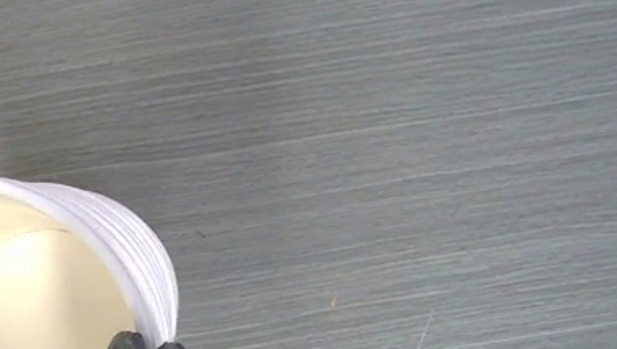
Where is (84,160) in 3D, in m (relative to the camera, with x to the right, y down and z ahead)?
(-0.122, -0.009, 0.374)

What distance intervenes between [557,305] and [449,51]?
0.507 feet

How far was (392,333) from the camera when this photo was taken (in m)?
0.404

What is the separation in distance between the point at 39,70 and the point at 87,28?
34mm

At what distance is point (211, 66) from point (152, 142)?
5.2 cm

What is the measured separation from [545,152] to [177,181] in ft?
0.674

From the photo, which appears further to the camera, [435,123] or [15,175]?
[435,123]

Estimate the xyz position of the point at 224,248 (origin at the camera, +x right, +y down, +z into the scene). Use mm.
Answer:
(-46, 41, 387)

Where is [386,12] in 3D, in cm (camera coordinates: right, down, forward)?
(3.9, -8.7, 41.5)

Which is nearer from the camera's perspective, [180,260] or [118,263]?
[118,263]

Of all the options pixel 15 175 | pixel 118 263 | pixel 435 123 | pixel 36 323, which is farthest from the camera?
pixel 435 123

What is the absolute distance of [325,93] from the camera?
1.328ft

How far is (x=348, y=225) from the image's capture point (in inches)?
15.86

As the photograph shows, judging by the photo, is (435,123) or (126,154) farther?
(435,123)

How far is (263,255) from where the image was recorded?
0.392 metres

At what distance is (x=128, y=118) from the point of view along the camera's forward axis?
1.249 ft

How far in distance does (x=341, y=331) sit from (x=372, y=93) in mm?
132

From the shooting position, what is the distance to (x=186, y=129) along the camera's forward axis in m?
0.387

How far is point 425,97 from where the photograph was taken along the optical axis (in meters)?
0.417

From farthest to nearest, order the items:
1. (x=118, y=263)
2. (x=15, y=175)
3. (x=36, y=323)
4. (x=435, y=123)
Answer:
(x=435, y=123) > (x=15, y=175) > (x=36, y=323) > (x=118, y=263)

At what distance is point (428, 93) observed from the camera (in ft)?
1.368

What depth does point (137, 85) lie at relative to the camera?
383 millimetres

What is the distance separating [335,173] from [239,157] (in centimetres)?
5.4
